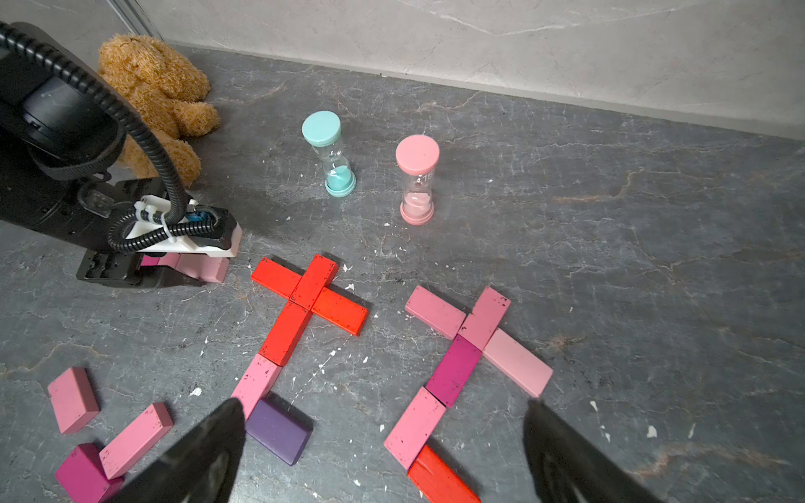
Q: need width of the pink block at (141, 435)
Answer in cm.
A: 3.2 cm.
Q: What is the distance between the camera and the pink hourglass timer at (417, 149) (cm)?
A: 28.5 cm.
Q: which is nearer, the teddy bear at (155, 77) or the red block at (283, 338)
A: The red block.
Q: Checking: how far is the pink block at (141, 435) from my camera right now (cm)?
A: 28.4 cm.
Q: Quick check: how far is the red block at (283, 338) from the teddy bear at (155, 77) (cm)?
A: 45.9 cm.
